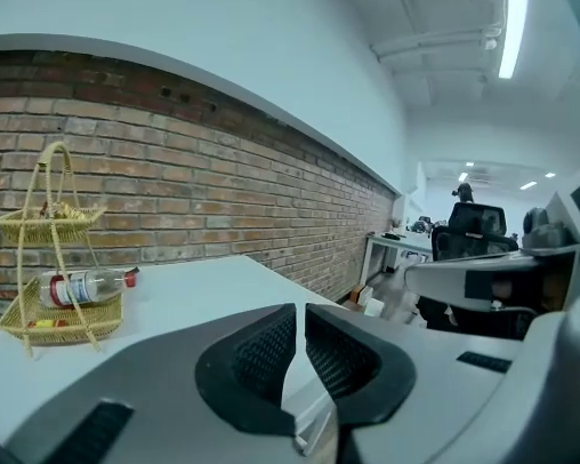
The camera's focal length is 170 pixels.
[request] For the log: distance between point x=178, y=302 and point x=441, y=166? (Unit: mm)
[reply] 6130 millimetres
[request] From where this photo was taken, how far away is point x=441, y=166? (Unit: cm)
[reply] 379.3 centimetres
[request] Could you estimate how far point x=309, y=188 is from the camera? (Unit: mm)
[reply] 1062 millimetres
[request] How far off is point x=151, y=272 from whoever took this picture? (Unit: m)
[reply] 0.494 metres
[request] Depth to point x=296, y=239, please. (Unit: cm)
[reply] 106.2 centimetres
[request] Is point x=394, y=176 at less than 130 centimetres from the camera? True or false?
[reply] false
